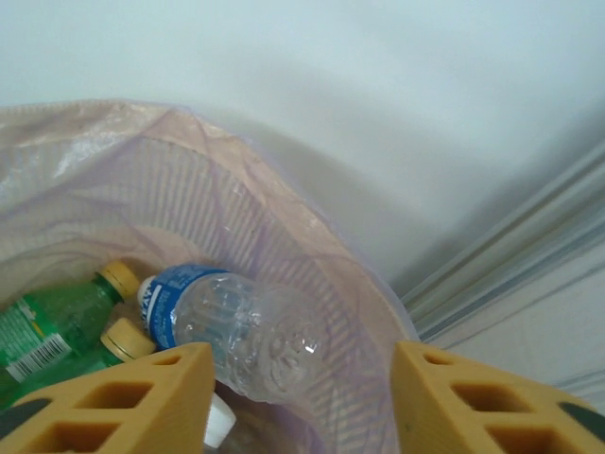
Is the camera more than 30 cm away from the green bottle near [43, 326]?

No

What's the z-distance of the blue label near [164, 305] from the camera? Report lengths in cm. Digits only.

23.1

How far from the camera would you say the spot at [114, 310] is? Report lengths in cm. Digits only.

27.6

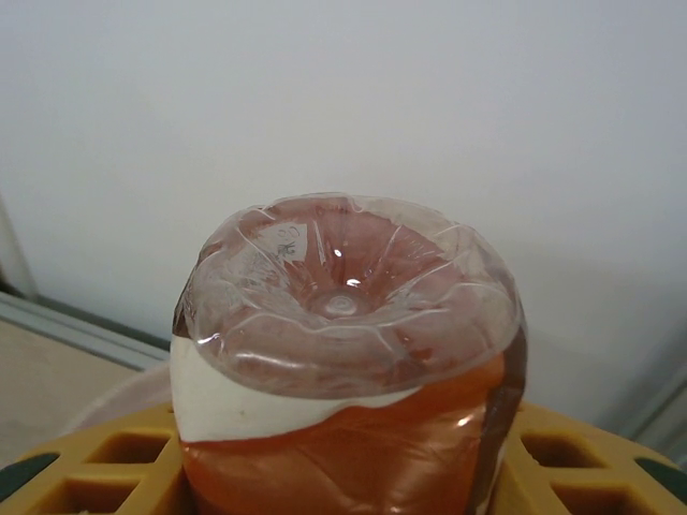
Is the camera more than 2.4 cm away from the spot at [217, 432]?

Yes

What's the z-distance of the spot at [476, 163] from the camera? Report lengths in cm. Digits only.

39.4

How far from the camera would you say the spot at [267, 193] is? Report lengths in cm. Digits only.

48.7

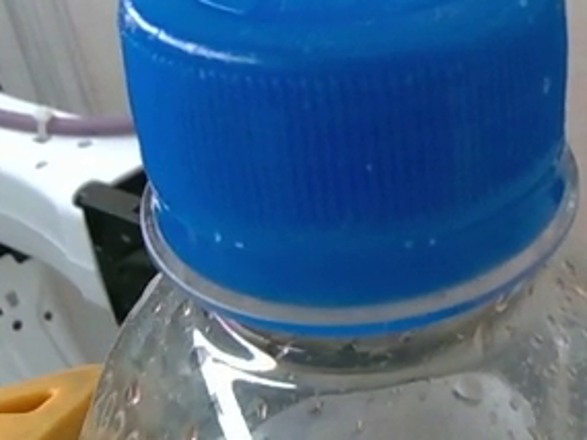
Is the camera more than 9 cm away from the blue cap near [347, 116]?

No

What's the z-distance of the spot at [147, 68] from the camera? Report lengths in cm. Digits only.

7.1

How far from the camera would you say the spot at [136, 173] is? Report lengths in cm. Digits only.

32.6

